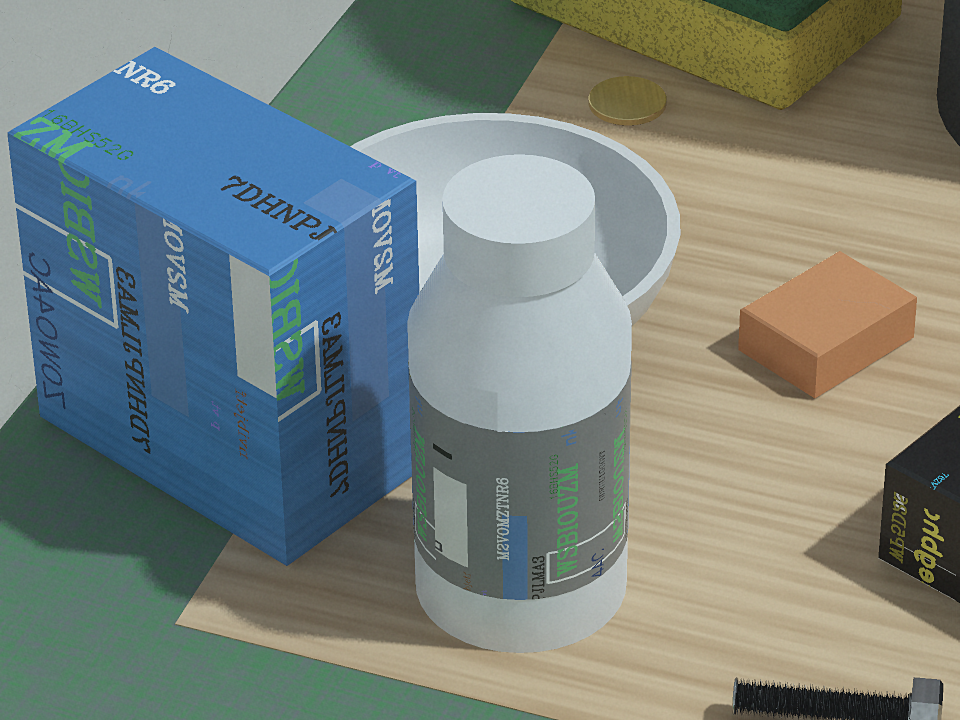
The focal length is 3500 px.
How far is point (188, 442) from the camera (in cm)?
75.6
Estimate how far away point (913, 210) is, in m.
0.854
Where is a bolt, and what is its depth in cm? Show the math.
Position in the image: (840, 703)
Edges: (733, 698), (942, 698)
Span in the image = 942 - 733 = 209 px
Actual span ≈ 4.2 cm
Distance = focal length · actual span / span in the image = 3500 · 4.2 / 209 = 70.3 cm
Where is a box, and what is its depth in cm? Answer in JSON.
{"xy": [219, 299], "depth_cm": 72.1}
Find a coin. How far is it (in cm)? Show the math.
Position in the image: (627, 100)
Edges: (589, 101), (666, 101)
Span in the image = 666 - 589 = 77 px
Actual span ≈ 2.0 cm
Distance = focal length · actual span / span in the image = 3500 · 2.0 / 77 = 90.9 cm
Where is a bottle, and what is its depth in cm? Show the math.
Position in the image: (520, 413)
Edges: (519, 154), (519, 652)
Span in the image = 652 - 154 = 498 px
Actual span ≈ 10.7 cm
Distance = focal length · actual span / span in the image = 3500 · 10.7 / 498 = 75.2 cm
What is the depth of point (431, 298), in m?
0.697
